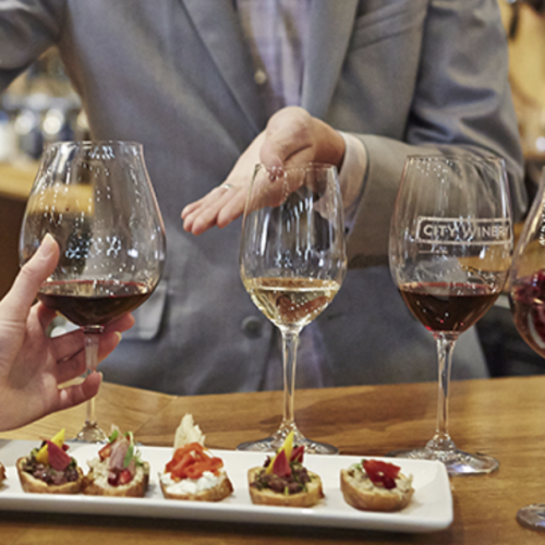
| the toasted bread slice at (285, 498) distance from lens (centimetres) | 64 |
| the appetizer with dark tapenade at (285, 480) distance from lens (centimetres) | 65 |
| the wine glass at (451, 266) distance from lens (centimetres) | 78 |
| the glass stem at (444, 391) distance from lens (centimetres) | 78 |
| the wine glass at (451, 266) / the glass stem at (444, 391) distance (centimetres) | 9 |
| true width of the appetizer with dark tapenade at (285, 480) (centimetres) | 4 |
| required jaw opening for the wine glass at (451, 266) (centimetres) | 9 |
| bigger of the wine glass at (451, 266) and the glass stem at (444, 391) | wine glass |
